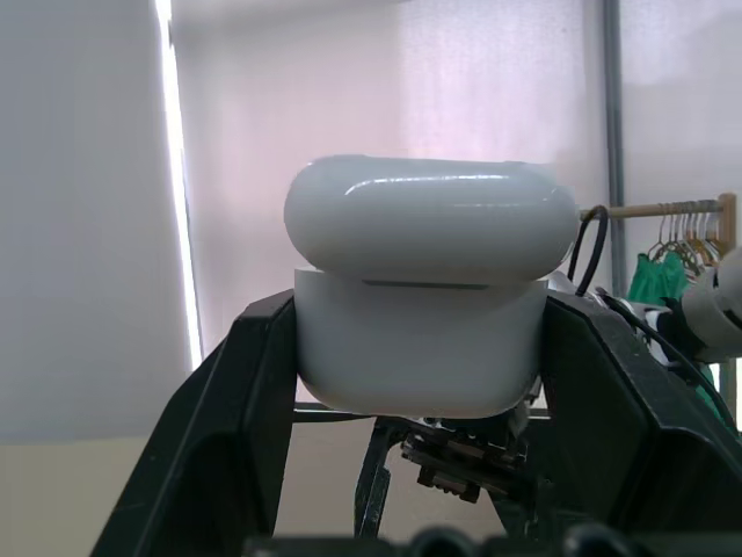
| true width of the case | 4.9 centimeters |
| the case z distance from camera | 8.5 centimeters |
